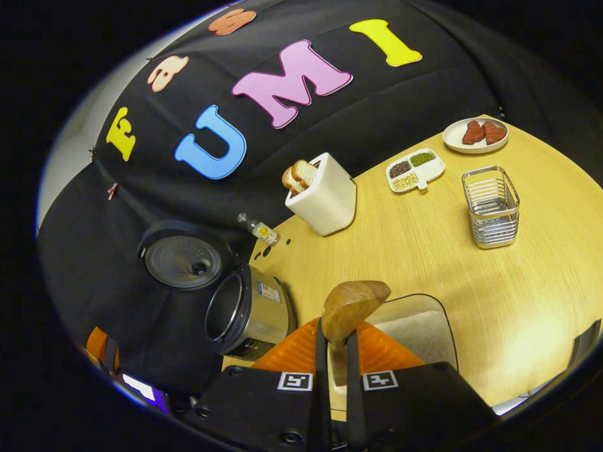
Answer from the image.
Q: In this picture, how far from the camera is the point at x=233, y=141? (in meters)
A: Roughly 0.718 meters from the viewpoint.
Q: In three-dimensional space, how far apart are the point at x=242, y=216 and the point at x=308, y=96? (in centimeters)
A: Roughly 56.3 centimeters.
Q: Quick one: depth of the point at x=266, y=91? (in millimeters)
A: 568 millimeters or so.
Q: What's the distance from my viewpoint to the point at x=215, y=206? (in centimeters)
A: 92.3 centimeters.
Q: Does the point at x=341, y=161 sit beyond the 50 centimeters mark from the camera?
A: Yes.
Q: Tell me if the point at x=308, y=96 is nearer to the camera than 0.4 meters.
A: No.
